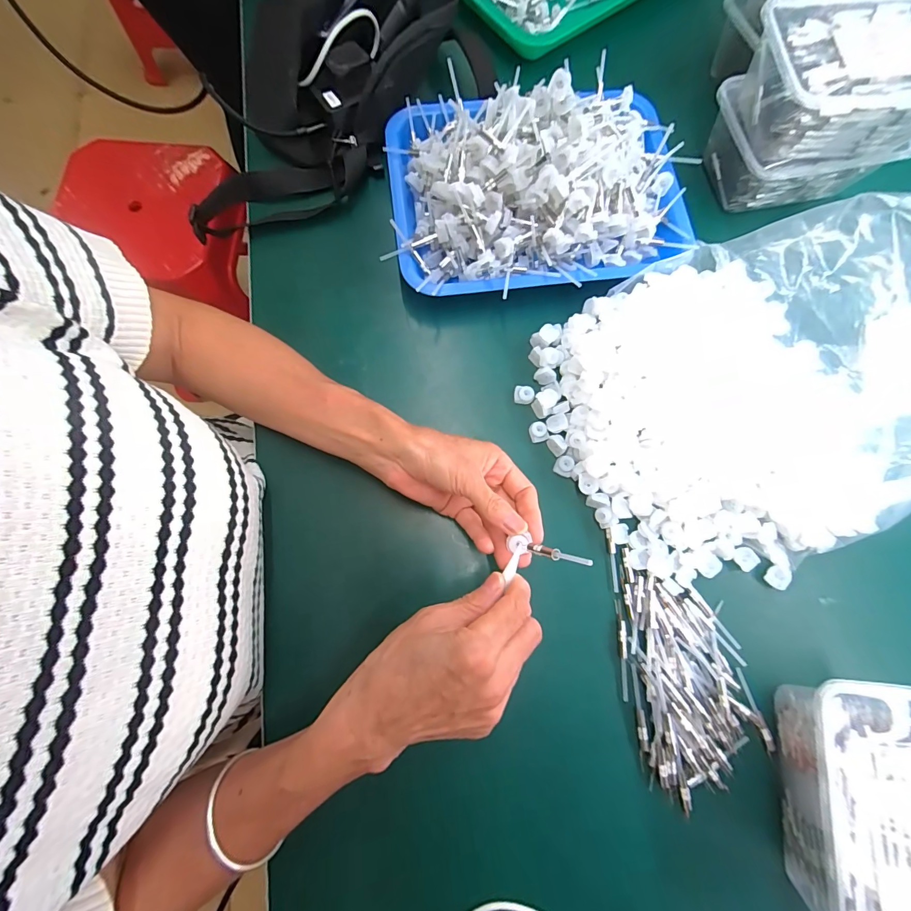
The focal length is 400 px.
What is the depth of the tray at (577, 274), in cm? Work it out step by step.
Edges: (379, 258), (696, 239)
Real size: about 29.4 cm
Size in the image = sqrt((696 - 379)^2 + (258 - 239)^2) = 318 px
Distance from the camera = focal length * real size / size in the image = 400 * 29.4 / 318 = 37.0 cm
